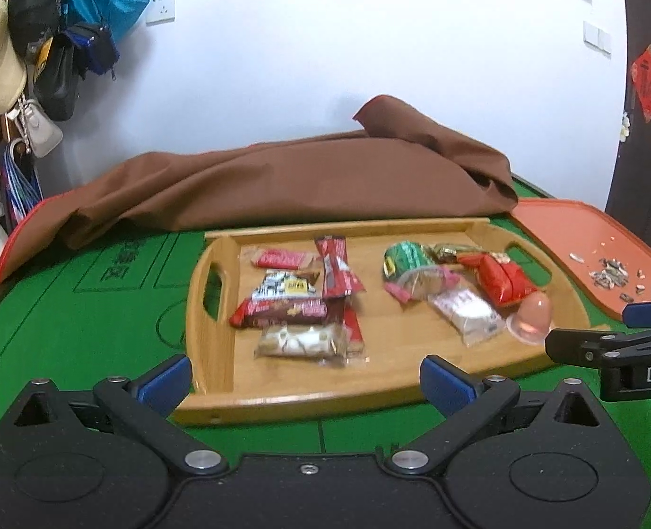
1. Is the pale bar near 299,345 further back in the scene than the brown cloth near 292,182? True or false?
false
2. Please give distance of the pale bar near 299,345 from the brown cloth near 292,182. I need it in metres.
Going straight from the pale bar near 299,345 to the brown cloth near 292,182 covers 0.289 m.
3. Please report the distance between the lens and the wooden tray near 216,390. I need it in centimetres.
The camera is separated from the wooden tray near 216,390 by 21.1 cm.
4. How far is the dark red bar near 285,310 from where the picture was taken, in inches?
From the viewpoint of this photo, the dark red bar near 285,310 is 10.8 in away.
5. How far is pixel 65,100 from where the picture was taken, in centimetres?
Measured from the camera, pixel 65,100 is 53.5 cm away.
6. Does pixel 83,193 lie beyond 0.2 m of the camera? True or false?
true
